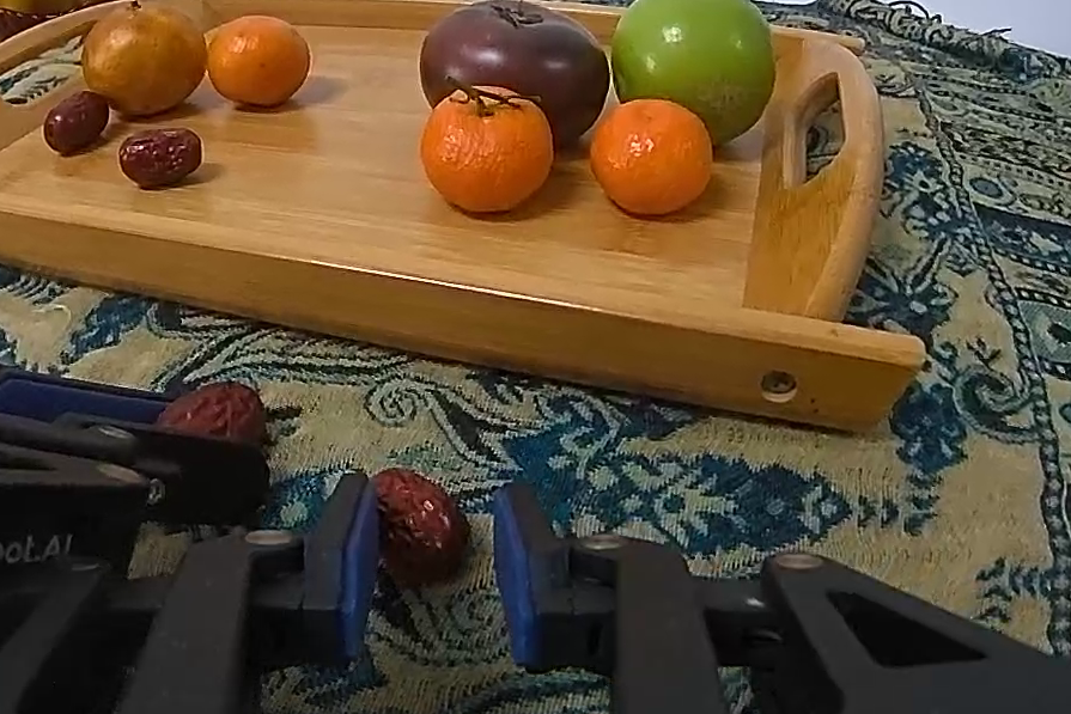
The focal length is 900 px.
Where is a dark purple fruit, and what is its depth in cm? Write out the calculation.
Pixel: (517, 46)
Edge pixels: (426, 35), (605, 95)
Size in the image = √((605 - 426)² + (95 - 35)²) = 189 px
True size ≈ 6.5 cm
Depth = focal length · true size / size in the image = 900 · 6.5 / 189 = 31.0 cm
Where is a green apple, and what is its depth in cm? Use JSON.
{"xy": [697, 46], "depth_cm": 27.4}
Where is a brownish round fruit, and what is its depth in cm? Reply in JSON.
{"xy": [145, 56], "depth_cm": 34.0}
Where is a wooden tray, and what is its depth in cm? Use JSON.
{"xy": [697, 331], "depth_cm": 18.8}
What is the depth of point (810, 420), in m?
0.190
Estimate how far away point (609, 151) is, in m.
0.259
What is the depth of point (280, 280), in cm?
22.8
